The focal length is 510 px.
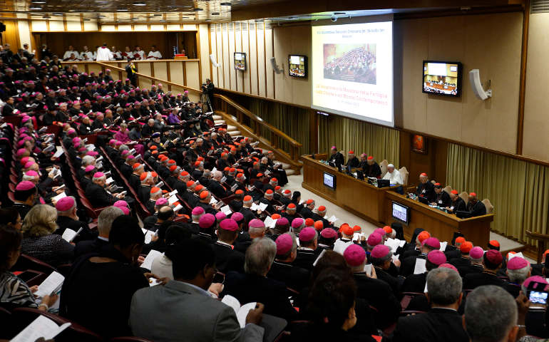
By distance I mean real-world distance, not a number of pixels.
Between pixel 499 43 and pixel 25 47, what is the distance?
1701 centimetres

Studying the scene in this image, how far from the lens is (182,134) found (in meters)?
16.5

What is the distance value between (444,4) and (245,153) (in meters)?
8.23

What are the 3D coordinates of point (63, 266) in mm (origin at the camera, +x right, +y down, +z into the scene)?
(-1710, 778, 4129)

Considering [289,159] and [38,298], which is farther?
[289,159]

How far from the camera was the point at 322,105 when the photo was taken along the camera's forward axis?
14523 millimetres

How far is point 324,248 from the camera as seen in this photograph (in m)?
5.49

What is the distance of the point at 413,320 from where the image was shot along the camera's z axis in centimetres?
284

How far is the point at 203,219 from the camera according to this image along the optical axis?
5.86 m

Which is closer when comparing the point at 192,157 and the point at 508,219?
the point at 508,219

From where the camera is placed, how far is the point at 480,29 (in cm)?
907

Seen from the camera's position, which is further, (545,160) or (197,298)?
(545,160)

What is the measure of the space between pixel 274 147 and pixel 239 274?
1512 cm

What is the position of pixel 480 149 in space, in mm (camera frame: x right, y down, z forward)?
(3868, -394, 9531)

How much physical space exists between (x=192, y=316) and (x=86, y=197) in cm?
629

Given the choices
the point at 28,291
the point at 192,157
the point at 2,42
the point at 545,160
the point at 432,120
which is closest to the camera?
the point at 28,291

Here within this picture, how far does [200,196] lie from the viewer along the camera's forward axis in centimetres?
883

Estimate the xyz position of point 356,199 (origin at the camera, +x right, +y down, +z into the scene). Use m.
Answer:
(2.06, 0.72, 12.70)

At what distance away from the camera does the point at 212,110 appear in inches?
901

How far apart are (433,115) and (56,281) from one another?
876 centimetres

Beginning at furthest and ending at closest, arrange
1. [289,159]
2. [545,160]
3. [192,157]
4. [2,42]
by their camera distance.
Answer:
[2,42]
[289,159]
[192,157]
[545,160]

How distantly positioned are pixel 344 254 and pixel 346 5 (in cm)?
707

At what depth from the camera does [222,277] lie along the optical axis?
444cm
